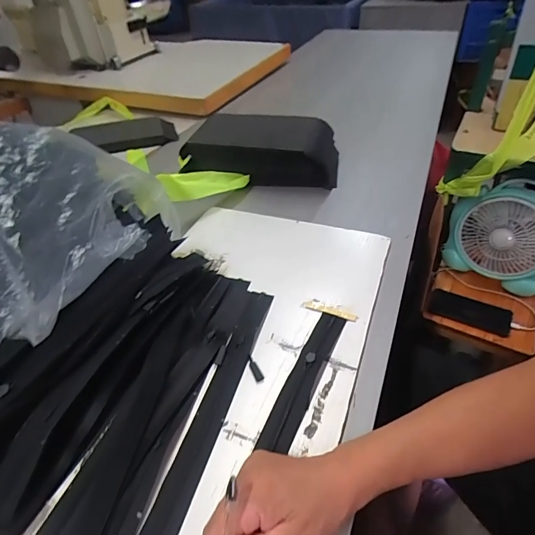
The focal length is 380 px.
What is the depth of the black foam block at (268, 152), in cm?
75.1
